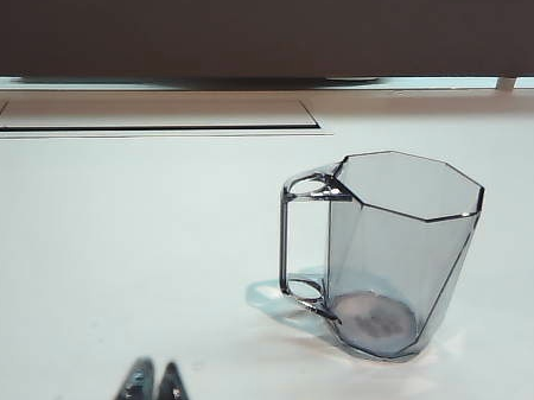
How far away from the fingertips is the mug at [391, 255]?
8 in
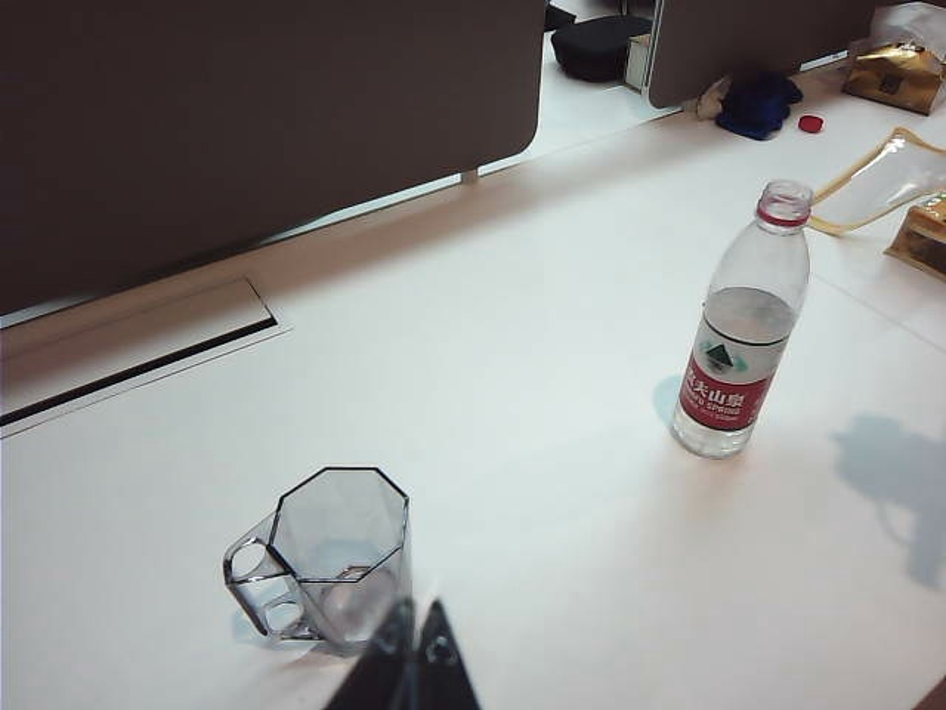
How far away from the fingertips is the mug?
15 in
